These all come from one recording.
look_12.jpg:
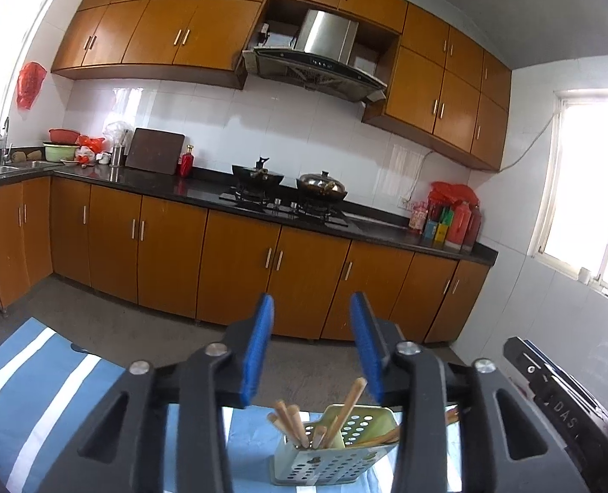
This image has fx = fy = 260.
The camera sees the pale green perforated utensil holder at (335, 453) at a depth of 0.22 m.
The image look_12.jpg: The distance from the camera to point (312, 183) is 1.48 m.
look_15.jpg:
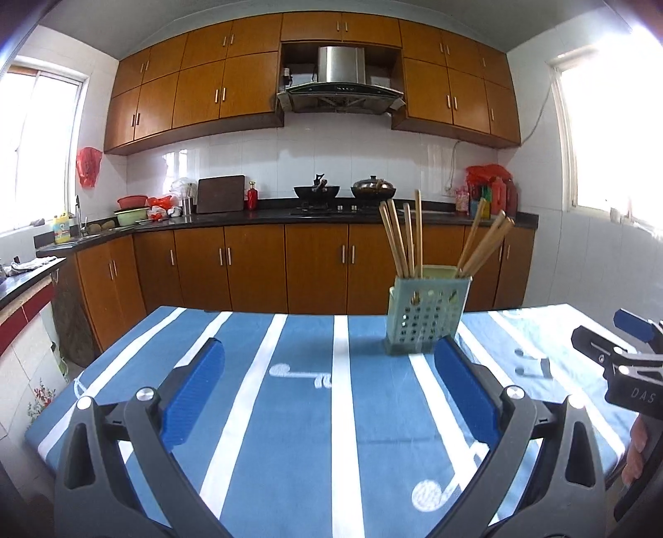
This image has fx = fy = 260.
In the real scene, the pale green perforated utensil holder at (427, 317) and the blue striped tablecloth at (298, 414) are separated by 0.25 m, point to point.
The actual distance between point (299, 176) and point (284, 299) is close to 1.00 m.
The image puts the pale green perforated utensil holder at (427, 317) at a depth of 0.40 m.
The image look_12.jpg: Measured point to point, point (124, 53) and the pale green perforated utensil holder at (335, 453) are 2.03 m apart.
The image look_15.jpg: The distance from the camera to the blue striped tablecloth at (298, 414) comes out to 0.29 m.
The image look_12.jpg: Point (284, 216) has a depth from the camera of 1.32 m.
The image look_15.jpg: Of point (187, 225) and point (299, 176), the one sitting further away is point (299, 176).
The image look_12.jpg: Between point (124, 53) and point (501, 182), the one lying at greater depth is point (501, 182).
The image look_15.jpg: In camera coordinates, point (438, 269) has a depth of 0.43 m.
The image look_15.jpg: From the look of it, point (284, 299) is 1.61 m from the camera.
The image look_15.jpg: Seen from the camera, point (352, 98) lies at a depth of 1.49 m.
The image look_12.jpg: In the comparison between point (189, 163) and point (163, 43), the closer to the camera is point (163, 43).
